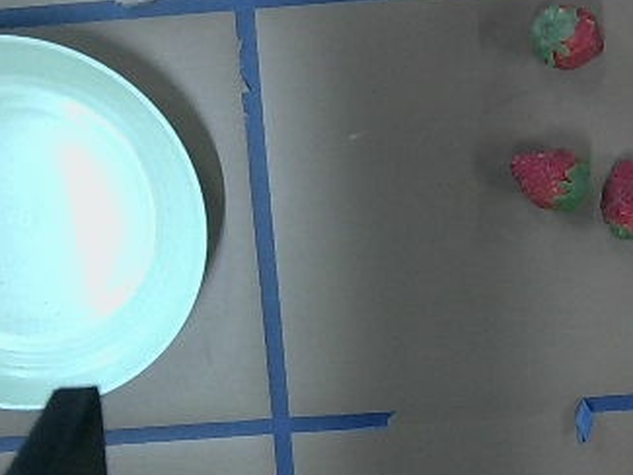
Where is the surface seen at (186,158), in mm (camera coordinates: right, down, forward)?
(-64, -39, 443)

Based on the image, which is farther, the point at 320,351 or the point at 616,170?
the point at 320,351

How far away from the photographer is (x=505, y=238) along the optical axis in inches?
19.03

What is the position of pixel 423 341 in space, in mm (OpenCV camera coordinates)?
(58, 57, 502)

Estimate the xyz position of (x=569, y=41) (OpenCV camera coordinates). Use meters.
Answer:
(0.118, -0.091, 0.421)

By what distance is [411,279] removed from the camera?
490 mm

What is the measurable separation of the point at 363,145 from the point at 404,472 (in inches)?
7.56

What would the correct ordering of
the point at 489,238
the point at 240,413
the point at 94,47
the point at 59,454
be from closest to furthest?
1. the point at 59,454
2. the point at 94,47
3. the point at 489,238
4. the point at 240,413

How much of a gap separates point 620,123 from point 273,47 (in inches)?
7.11

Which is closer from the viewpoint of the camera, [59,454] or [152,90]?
[59,454]

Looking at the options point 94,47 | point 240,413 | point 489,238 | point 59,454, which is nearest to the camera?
point 59,454

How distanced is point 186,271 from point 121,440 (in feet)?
0.390

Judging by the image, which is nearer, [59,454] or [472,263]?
[59,454]

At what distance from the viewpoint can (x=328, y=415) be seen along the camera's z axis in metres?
0.516

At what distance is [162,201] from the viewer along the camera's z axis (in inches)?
18.29

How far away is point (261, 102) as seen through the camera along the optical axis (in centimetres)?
46.1

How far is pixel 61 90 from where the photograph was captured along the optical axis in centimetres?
44.9

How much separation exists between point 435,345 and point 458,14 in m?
0.178

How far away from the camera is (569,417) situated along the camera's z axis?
51.6 cm

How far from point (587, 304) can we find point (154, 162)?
0.242 metres

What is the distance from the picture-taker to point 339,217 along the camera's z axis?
480mm

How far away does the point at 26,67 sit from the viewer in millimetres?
442

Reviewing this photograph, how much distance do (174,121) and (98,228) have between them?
0.227 ft
